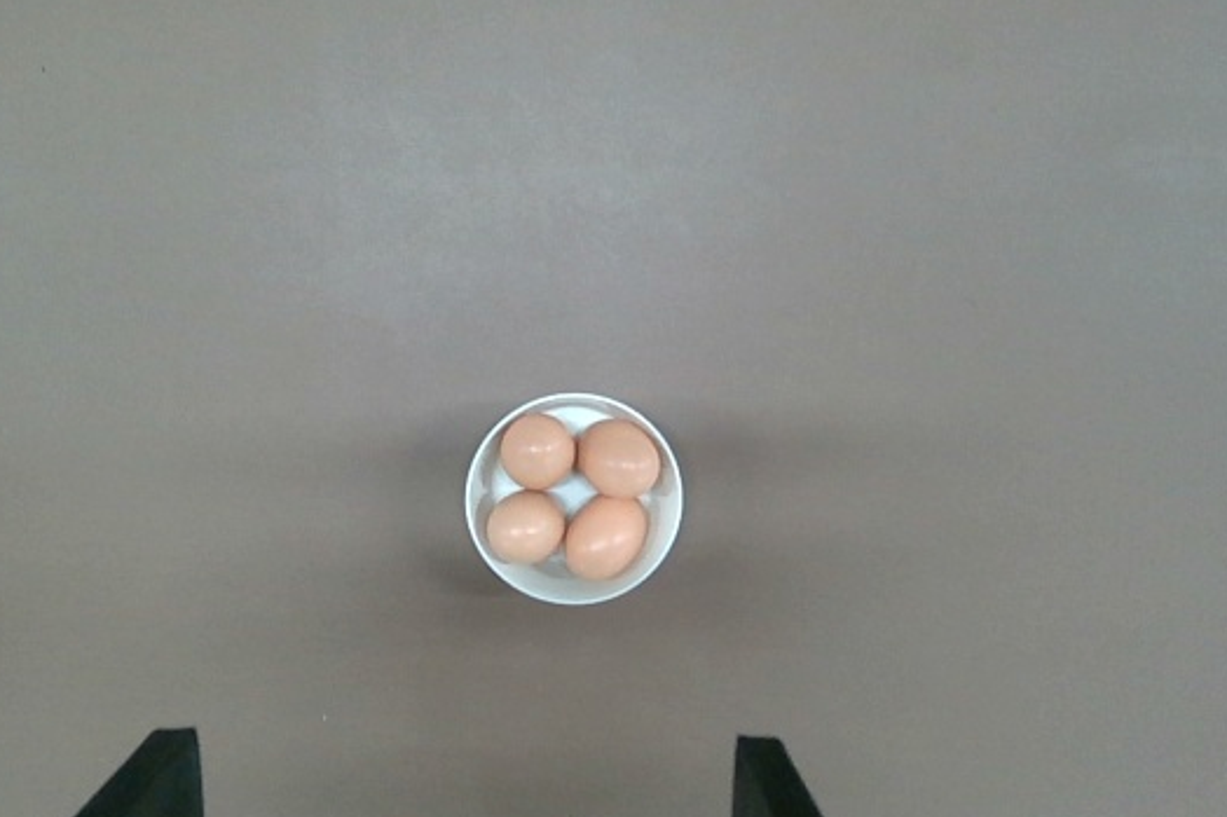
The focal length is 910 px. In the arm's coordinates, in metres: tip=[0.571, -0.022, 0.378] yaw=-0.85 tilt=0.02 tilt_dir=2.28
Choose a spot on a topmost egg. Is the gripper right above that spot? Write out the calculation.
Topmost egg: pixel (537, 450)
Going straight down, the gripper lands at: (519, 464)
Gap right in the picture ≈ 0.009 m
Gap up in the picture ≈ 0.008 m
Picture right, in the arm's axes = (cos(yaw), sin(yaw)) = (cos(-0.85), sin(-0.85)) = (0.660, -0.751)
Picture up, in the arm's axes = (-sin(yaw), cos(yaw)) = (0.751, 0.660)
Move = gap right × picture right + gap up × picture up = 0.009 × (0.660, -0.751) + 0.008 × (0.751, 0.660) = (0.012, -0.001) m
New position = tip + move = (0.571, -0.022) + (0.012, -0.001) = (0.583, -0.023) m
Length of the move = √(0.012² + (-0.001)²) = 0.012 m
Lined up (within 0.02 m)? 0.012 < 0.02, so yes
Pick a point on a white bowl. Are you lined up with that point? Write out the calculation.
White bowl: pixel (553, 584)
Going straight down, the gripper lands at: (519, 464)
Gap right in the picture ≈ 0.017 m
Gap up in the picture ≈ -0.073 m
Picture right, in the arm's axes = (cos(yaw), sin(yaw)) = (cos(-0.85), sin(-0.85)) = (0.660, -0.751)
Picture up, in the arm's axes = (-sin(yaw), cos(yaw)) = (0.751, 0.660)
Move = gap right × picture right + gap up × picture up = 0.017 × (0.660, -0.751) + (-0.073) × (0.751, 0.660) = (-0.044, -0.061) m
New position = tip + move = (0.571, -0.022) + (-0.044, -0.061) = (0.527, -0.083) m
Length of the move = √((-0.044)² + (-0.061)²) = 0.075 m
Lined up (within 0.02 m)? 0.075 ≥ 0.02, so no
